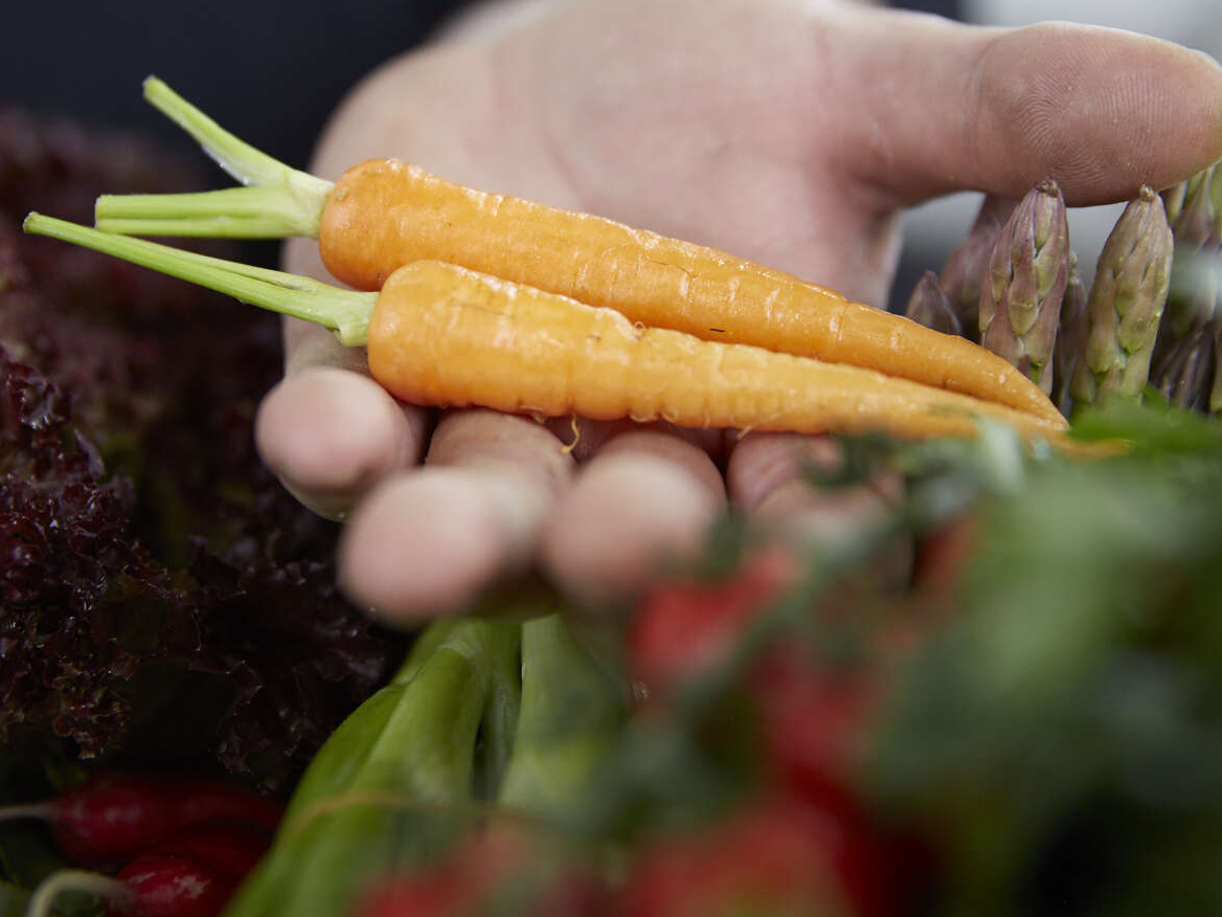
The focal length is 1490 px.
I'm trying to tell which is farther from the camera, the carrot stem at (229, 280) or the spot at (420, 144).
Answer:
the spot at (420, 144)
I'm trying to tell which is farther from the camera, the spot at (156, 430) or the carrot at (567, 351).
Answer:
the spot at (156, 430)
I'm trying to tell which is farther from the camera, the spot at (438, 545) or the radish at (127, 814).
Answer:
the radish at (127, 814)
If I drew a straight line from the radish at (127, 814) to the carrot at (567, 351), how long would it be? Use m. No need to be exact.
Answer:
roughly 0.11 m
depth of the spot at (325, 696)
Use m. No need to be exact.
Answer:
roughly 0.26 m
